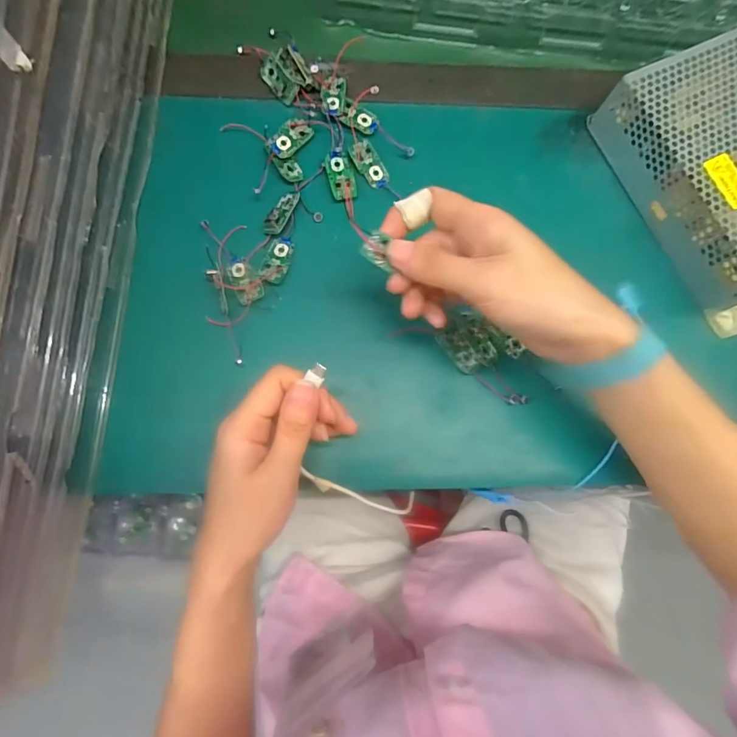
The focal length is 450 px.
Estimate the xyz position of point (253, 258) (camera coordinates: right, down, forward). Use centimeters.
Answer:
(-8.5, -8.1, 33.3)

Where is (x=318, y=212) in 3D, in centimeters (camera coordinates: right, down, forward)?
(-3.8, -11.8, 34.2)

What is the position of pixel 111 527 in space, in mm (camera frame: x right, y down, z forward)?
(-518, 320, 908)

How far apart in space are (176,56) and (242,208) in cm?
14.1

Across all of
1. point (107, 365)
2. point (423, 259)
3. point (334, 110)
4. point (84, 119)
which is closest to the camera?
point (423, 259)

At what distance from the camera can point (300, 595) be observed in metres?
0.453

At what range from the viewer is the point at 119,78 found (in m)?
0.311

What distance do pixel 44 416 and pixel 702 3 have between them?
592mm

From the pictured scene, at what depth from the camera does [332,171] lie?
0.344 metres

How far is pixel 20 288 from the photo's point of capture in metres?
0.238

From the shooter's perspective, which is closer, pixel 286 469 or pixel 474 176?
pixel 286 469

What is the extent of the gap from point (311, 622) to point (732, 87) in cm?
56.1

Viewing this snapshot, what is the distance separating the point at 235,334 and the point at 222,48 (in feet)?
0.786

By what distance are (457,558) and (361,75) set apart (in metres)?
0.443

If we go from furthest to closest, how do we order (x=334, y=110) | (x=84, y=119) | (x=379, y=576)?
(x=379, y=576) → (x=334, y=110) → (x=84, y=119)

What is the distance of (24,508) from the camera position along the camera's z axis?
25.0cm

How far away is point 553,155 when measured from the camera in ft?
1.212

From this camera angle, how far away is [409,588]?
1.351ft

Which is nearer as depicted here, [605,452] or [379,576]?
[605,452]

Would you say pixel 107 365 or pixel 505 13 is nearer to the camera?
pixel 107 365

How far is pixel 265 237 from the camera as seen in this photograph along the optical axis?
0.339m

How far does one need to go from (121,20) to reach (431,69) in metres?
0.229

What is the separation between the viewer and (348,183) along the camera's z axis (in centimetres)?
34.3
